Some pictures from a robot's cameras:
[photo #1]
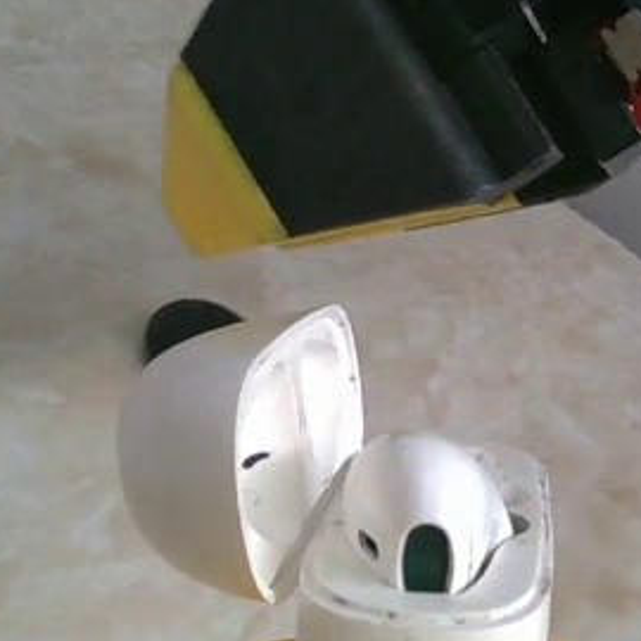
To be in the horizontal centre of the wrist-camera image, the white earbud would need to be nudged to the left.
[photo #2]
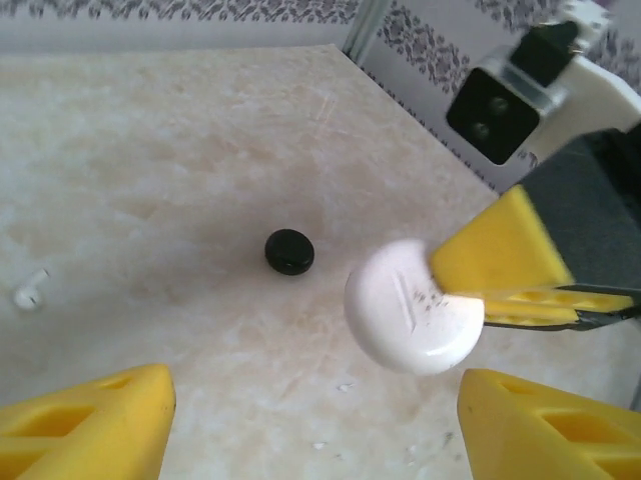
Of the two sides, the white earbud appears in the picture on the left.
